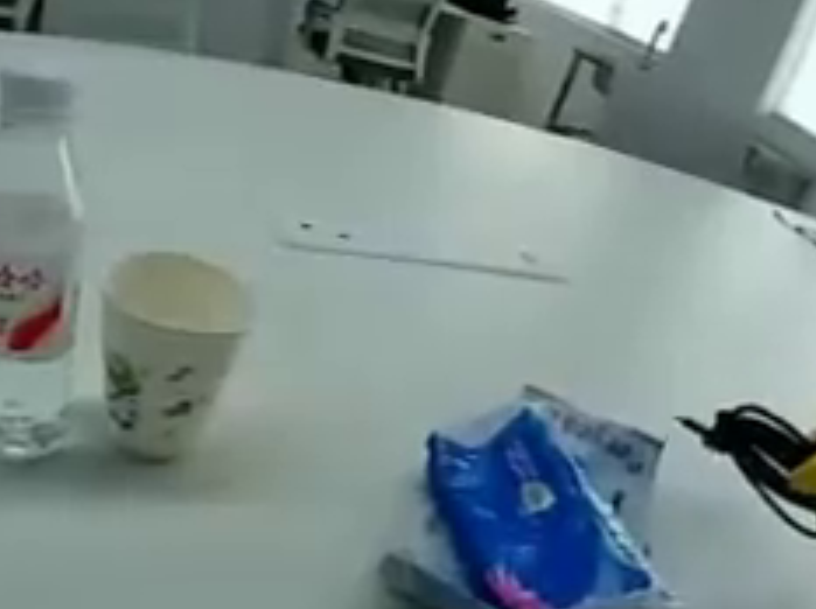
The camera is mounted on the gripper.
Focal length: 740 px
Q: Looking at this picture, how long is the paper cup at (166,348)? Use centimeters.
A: 9.7 centimeters
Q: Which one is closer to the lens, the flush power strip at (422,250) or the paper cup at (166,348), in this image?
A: the paper cup
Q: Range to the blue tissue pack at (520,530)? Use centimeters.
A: 34.8 centimeters
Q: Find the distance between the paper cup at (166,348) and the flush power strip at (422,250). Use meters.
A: 0.380 meters
